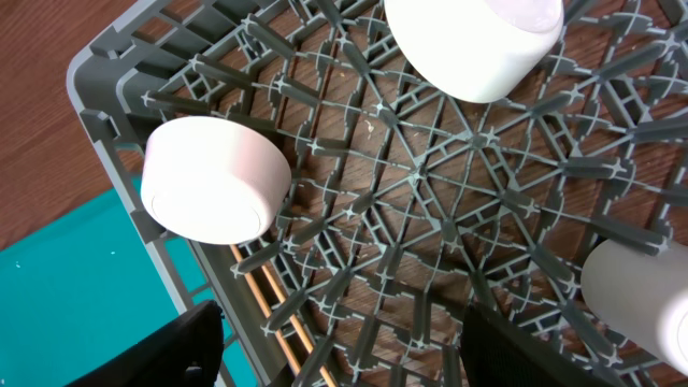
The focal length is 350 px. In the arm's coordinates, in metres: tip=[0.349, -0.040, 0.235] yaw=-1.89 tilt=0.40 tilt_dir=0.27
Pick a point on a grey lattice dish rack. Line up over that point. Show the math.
Grey lattice dish rack: pixel (406, 237)
Going straight down, the gripper lands at: (400, 206)
Gap right in the picture: about 0.007 m
Gap up in the picture: about -0.027 m
Picture right, in the arm's axes = (cos(yaw), sin(yaw)) = (cos(-1.89), sin(-1.89)) = (-0.314, -0.949)
Picture up, in the arm's axes = (-sin(yaw), cos(yaw)) = (0.949, -0.314)
Move = gap right * picture right + gap up * picture up = 0.007 * (-0.314, -0.949) + (-0.027) * (0.949, -0.314) = (-0.028, 0.002) m
Goal = tip + move = (0.349, -0.040) + (-0.028, 0.002) = (0.321, -0.038) m
Distance to move = sqrt((-0.028)^2 + 0.002^2) = 0.028 m
Lined up before the move (within 0.02 m)? 0.028 >= 0.02, so no
